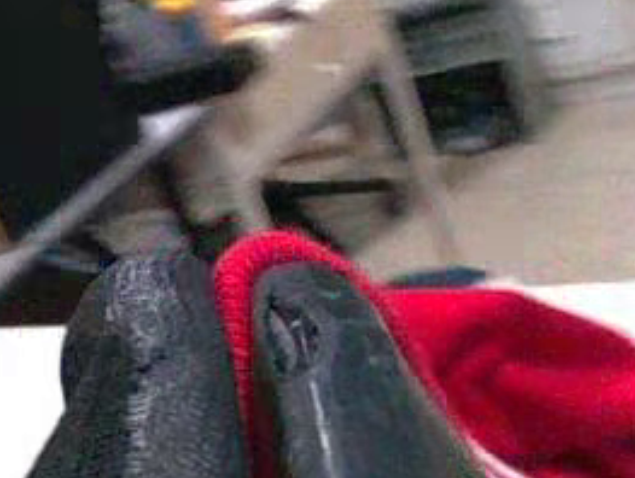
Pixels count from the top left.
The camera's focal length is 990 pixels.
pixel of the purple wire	not in view
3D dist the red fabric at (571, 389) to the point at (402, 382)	19.5 centimetres
